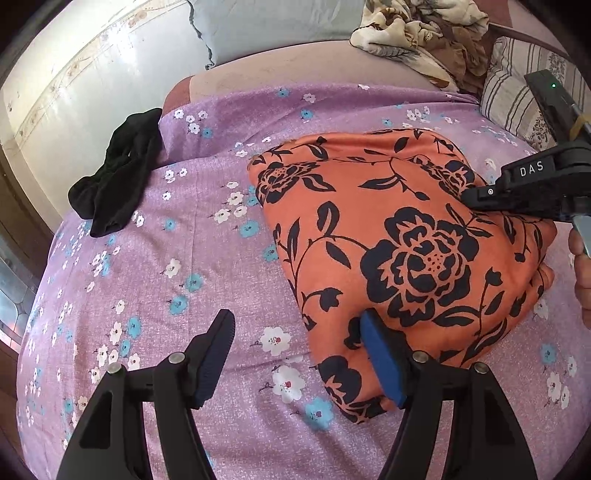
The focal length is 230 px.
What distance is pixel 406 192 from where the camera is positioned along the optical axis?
14.6 centimetres

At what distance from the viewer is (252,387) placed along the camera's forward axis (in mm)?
136

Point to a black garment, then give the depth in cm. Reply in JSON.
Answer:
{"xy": [119, 173], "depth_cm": 34.5}

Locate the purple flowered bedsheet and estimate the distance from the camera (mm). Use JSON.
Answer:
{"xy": [166, 265], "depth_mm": 234}

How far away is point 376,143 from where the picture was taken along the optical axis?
21.8 cm

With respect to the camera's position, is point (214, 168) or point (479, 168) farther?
point (214, 168)

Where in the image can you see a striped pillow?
(517, 96)

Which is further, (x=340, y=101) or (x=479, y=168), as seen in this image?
(x=340, y=101)

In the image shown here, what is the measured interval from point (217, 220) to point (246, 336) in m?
0.158

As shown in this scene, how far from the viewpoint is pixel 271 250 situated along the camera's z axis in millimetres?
218

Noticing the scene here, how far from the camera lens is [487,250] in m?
0.103

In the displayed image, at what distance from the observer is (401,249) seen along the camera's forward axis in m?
0.119

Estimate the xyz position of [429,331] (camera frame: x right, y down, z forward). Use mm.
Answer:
(71, 40, 99)

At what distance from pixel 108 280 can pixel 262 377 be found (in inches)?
10.56

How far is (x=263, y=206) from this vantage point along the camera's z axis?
20.6 cm

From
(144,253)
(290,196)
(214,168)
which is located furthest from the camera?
(214,168)

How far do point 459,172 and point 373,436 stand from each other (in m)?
0.233

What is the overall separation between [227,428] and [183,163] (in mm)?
432

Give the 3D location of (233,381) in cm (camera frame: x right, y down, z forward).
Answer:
(-4.4, 9.2, 14.1)

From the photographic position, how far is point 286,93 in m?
0.363
